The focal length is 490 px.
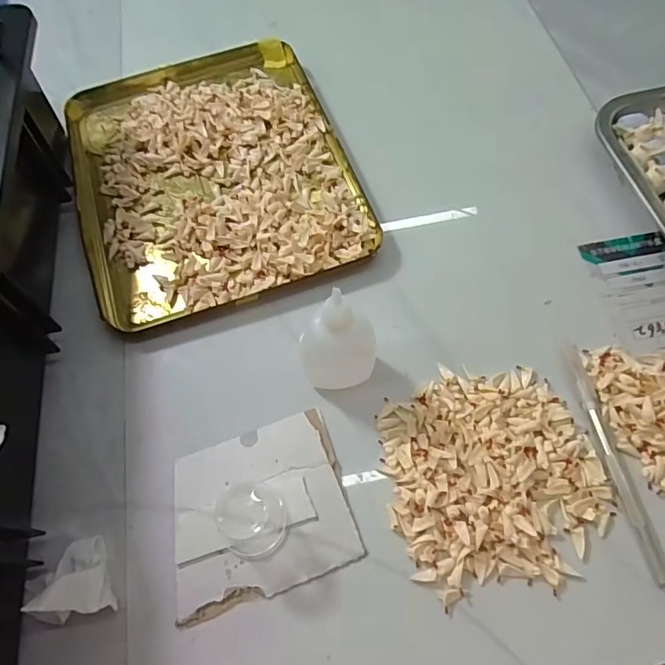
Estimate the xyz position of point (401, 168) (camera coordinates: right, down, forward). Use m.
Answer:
(0.056, -0.134, 0.405)

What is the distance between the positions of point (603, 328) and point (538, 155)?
16.0 cm

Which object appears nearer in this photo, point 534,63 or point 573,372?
point 573,372

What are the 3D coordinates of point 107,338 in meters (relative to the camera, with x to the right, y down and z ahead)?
(-0.149, 0.004, 0.325)

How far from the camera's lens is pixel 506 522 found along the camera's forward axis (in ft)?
0.87

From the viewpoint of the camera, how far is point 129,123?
1.334ft

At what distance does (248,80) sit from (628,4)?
1.170 feet

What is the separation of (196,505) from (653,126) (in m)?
0.42

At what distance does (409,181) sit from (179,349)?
223 mm

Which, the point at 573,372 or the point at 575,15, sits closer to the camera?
the point at 573,372

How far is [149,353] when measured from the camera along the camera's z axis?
32.5cm

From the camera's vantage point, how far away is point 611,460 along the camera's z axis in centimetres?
28.4

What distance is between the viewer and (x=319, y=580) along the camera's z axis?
26.5 centimetres

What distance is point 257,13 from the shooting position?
53.5 cm

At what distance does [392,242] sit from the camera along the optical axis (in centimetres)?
36.1

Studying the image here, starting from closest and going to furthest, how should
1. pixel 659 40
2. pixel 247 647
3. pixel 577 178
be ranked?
pixel 247 647, pixel 577 178, pixel 659 40

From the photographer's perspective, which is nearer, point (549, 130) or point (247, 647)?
point (247, 647)

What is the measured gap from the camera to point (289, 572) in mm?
264

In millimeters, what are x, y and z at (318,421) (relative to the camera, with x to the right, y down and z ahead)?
(-9, 55, 302)

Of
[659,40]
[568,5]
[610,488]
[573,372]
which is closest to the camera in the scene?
[610,488]

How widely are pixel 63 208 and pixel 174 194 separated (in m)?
0.09

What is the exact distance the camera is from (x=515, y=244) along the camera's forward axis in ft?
1.19

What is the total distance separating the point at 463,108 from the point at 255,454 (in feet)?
1.13
